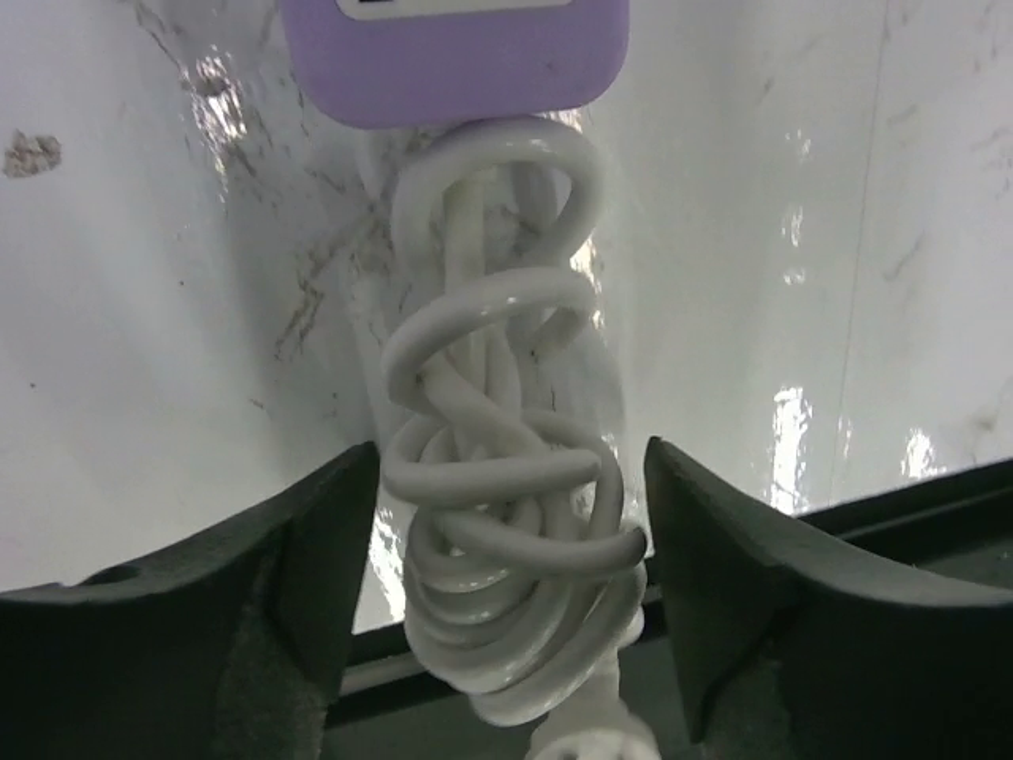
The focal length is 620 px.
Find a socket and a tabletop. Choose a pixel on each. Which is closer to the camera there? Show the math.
Socket: at (459, 64), depth: about 8.8 cm
Tabletop: at (141, 315), depth: about 12.6 cm
Depths: 8.8 < 12.6
Closer: socket
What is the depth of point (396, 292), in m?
0.14
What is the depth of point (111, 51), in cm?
10.5
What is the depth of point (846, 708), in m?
0.06
